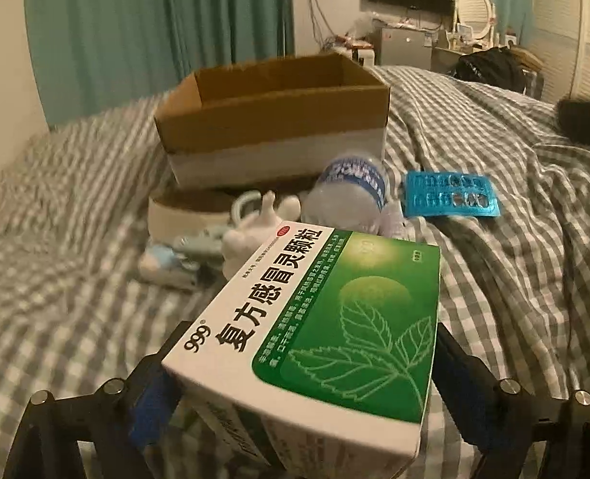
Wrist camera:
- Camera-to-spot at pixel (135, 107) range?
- 23.8 inches
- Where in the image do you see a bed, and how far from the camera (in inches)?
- (539, 299), 7.2 inches
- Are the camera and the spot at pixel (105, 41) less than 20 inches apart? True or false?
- false
